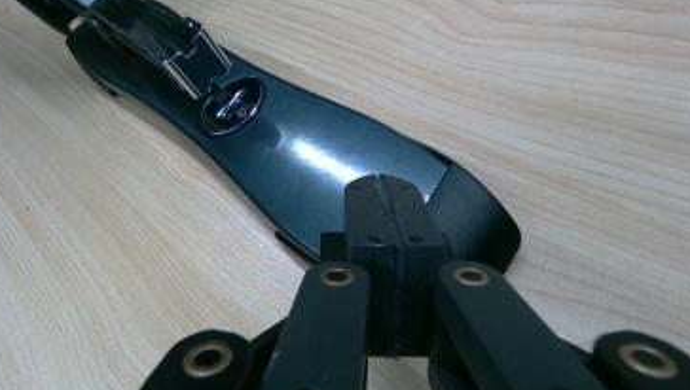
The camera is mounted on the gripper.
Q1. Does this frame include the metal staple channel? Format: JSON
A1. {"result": true}

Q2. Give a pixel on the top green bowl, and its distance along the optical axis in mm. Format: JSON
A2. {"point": null, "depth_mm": null}

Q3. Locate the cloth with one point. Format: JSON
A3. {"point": null}

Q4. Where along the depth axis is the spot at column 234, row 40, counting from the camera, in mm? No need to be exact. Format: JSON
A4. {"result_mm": 209}

